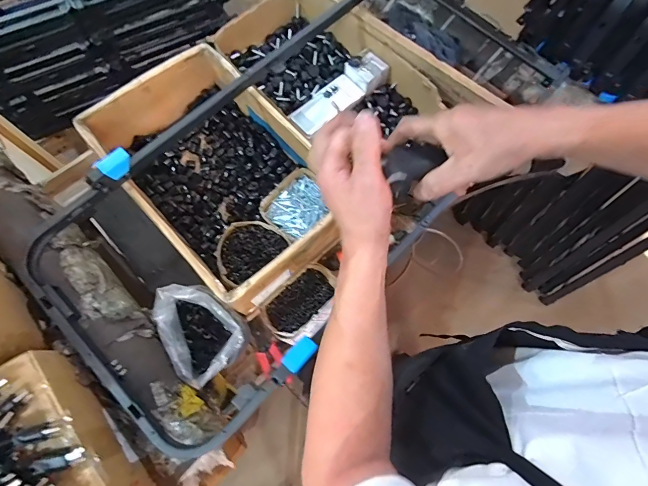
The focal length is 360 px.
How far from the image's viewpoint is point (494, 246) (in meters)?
1.627

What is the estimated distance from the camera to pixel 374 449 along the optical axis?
35.5cm

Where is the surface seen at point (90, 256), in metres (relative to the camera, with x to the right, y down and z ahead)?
(-0.442, 0.026, 0.676)

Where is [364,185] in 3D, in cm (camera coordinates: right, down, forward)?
(3.8, -5.4, 33.5)

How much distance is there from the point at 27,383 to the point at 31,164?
38.90 inches

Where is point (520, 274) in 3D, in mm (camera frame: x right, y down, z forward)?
(852, 136, 1544)

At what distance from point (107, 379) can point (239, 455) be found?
33.03 inches

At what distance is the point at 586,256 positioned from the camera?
119.6 centimetres

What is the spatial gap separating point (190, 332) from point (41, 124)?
4.550ft

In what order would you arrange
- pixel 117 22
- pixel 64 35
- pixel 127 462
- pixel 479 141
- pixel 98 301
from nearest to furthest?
pixel 479 141 → pixel 127 462 → pixel 98 301 → pixel 64 35 → pixel 117 22

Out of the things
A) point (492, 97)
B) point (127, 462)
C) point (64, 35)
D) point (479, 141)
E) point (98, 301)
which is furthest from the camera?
point (64, 35)

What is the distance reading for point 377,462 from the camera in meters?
0.352

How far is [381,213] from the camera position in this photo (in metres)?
0.343

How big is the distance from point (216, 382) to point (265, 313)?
18.5 cm

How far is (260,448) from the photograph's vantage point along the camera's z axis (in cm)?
127.0

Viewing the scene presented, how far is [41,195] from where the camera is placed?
0.706 m

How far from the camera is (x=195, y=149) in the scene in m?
0.917

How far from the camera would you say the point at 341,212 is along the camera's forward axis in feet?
1.205

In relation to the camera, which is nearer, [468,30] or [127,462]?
[127,462]

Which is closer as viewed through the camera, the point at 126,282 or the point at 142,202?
the point at 142,202

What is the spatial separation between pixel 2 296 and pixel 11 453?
26.7cm

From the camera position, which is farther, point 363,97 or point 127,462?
point 363,97

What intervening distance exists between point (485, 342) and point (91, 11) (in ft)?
5.201
